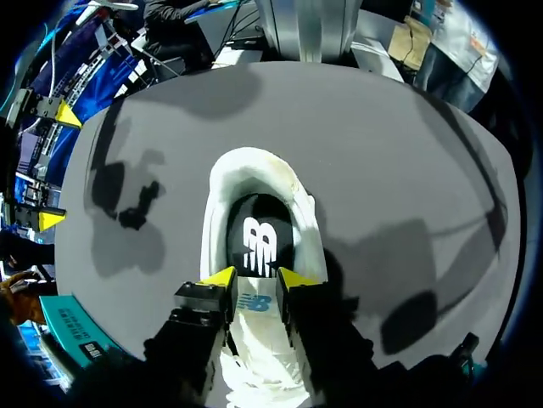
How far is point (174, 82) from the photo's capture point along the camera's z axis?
289mm

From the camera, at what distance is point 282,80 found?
241 mm

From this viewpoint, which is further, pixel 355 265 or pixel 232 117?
pixel 232 117

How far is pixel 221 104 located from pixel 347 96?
19.6cm

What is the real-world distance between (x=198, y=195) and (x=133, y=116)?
0.964ft

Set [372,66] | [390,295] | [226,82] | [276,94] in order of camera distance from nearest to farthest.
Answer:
[390,295] → [276,94] → [226,82] → [372,66]

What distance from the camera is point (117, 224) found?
0.781ft

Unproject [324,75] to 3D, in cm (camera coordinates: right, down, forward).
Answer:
(9.9, -21.4, 23.3)

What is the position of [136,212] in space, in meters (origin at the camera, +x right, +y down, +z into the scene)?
(-0.208, 0.014, 0.234)

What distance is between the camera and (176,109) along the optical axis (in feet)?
0.870

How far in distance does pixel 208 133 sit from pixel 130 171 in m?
0.169

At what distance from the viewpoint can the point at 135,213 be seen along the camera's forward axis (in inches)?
9.21

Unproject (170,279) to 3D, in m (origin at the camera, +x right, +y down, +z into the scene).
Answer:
(-0.128, 0.102, 0.203)

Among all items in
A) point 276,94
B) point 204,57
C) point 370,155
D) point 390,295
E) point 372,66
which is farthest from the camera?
point 204,57

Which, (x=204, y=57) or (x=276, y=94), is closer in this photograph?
(x=276, y=94)

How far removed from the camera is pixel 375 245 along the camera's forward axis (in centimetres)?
17.3

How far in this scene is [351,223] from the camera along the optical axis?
0.601 feet

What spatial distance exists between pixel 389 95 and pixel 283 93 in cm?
18.5

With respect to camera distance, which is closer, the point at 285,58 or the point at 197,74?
the point at 197,74

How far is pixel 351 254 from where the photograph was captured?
0.176m

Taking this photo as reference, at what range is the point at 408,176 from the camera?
18.0 cm

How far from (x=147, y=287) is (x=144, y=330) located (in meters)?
0.089

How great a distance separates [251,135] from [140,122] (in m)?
0.261
